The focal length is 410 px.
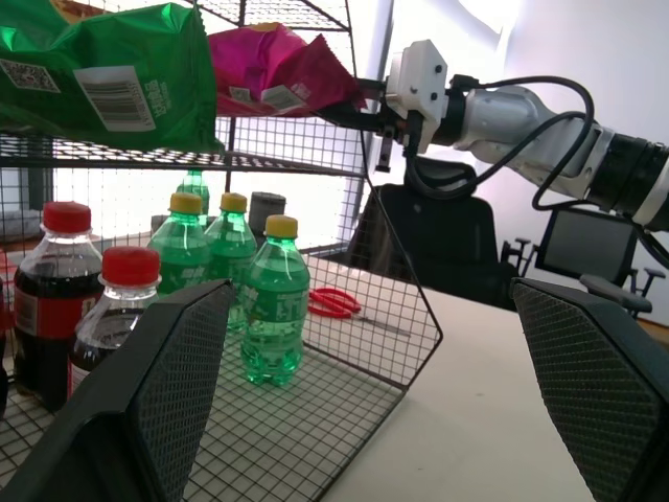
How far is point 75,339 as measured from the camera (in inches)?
8.91

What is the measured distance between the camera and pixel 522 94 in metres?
0.337

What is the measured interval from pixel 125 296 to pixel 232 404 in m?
0.170

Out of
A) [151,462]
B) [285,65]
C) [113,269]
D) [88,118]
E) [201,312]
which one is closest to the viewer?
[151,462]

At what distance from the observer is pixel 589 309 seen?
76 mm

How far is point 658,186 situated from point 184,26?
0.354m

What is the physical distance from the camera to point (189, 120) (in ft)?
0.664

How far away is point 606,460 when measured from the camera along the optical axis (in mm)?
68

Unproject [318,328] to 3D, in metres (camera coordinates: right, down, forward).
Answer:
(-0.020, 0.096, 0.524)

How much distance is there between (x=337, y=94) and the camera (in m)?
0.321

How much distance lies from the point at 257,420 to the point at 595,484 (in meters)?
0.307

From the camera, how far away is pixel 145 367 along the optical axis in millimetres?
61

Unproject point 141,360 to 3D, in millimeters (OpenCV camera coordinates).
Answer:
(-30, 16, 63)

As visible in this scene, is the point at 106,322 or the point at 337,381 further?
the point at 337,381

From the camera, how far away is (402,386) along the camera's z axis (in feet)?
1.363

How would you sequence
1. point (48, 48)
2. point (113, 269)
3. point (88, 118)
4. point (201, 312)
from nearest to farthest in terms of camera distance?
1. point (201, 312)
2. point (48, 48)
3. point (88, 118)
4. point (113, 269)

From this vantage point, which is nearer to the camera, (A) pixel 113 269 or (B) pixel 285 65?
(A) pixel 113 269

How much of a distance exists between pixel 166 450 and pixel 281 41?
27.6 centimetres

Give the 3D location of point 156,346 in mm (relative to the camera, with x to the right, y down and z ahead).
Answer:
(-29, 15, 66)

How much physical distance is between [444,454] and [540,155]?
26.2 centimetres

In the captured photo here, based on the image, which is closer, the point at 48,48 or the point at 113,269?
the point at 48,48

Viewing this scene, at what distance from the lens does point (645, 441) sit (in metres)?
0.060

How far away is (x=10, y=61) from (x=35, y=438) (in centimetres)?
26.0
